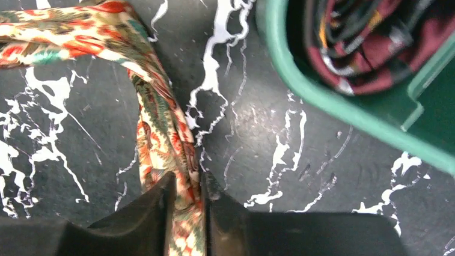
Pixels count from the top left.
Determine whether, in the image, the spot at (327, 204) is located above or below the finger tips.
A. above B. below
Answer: B. below
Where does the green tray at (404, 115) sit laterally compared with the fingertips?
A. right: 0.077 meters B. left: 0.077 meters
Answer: A. right: 0.077 meters
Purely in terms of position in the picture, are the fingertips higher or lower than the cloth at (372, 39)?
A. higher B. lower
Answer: B. lower
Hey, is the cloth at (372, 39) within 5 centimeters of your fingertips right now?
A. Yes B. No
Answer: B. No
